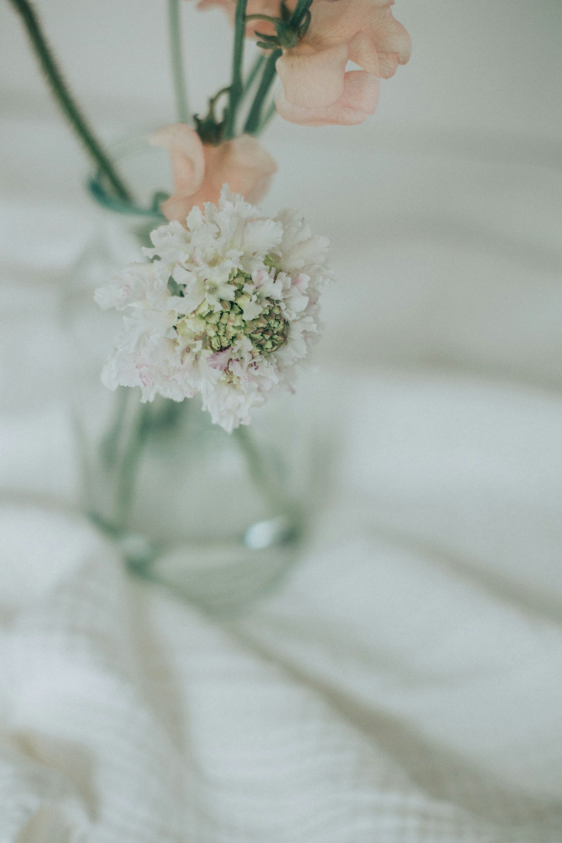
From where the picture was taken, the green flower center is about 8.6in away.
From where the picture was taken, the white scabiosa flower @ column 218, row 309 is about 8.5in away.
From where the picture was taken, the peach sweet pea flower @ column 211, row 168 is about 9.8in away.
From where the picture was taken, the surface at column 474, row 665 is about 13.4in away.
